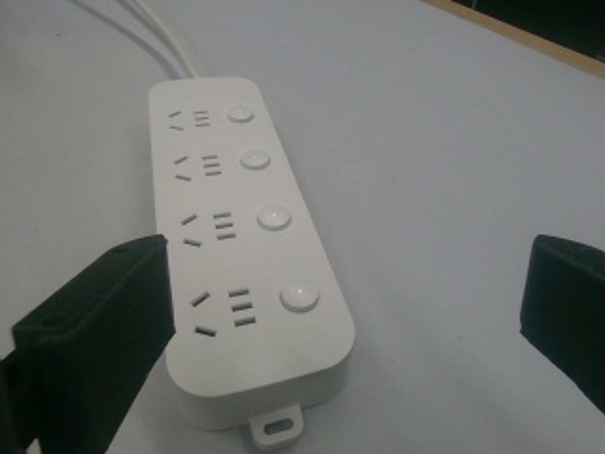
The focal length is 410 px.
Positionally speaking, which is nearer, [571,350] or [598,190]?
[571,350]

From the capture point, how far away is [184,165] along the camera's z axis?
0.204 m

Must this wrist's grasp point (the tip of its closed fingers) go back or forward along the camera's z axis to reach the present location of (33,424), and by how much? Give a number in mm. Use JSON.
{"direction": "back", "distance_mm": 54}

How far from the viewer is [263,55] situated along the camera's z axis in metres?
0.360

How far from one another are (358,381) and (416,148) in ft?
0.577

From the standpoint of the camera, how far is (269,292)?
15.8 cm

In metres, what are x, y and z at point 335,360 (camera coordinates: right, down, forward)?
(0.011, 0.046, 0.142)

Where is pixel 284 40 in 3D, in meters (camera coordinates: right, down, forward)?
(-0.017, -0.176, 0.386)

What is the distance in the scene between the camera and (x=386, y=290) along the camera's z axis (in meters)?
0.203

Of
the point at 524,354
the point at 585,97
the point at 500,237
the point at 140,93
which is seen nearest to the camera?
the point at 524,354

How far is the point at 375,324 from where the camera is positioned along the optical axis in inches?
7.47

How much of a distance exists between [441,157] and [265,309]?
186mm

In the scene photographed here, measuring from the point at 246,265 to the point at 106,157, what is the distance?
0.141m

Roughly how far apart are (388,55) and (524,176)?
181 mm

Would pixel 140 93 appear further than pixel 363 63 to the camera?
No

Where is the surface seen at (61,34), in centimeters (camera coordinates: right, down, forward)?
(-21.0, -16.7, 35.4)

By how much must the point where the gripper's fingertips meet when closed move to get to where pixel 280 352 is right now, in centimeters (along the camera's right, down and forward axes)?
(-1.6, 3.7, 3.0)

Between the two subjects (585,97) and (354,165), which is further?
(585,97)

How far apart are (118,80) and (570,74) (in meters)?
0.409

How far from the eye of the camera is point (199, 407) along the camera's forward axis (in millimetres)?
137

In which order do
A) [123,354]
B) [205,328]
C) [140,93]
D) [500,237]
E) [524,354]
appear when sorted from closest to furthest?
[123,354] → [205,328] → [524,354] → [500,237] → [140,93]

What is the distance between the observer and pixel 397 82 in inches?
13.81

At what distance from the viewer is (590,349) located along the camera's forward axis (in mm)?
78

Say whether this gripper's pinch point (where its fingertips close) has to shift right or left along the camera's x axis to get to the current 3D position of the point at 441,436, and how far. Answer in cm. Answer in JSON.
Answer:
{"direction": "right", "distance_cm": 4.6}

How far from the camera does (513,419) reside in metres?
0.166

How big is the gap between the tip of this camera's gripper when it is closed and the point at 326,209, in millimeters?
127

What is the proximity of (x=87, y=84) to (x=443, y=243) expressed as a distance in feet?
0.903
